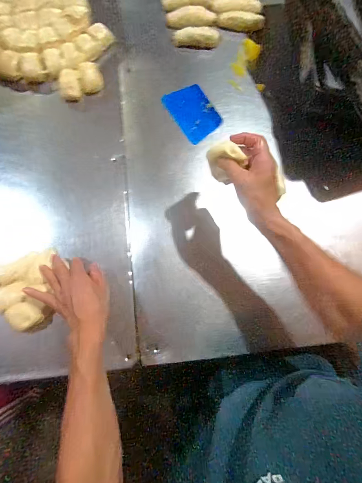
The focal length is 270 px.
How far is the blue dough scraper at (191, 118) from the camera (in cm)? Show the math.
Edges: (173, 91), (207, 136)
Physical span ≈ 12.2 cm
Span in the image = √((207 − 173)² + (136 − 91)²) = 56 px
Depth = focal length × physical span / span in the image = 270 × 12.2 / 56 = 58.8 cm
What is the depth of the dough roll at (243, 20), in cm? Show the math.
Edges: (216, 20), (264, 23)
Physical span ≈ 10.8 cm
Span in the image = √((264 − 216)² + (23 − 20)²) = 48 px
Depth = focal length × physical span / span in the image = 270 × 10.8 / 48 = 60.8 cm
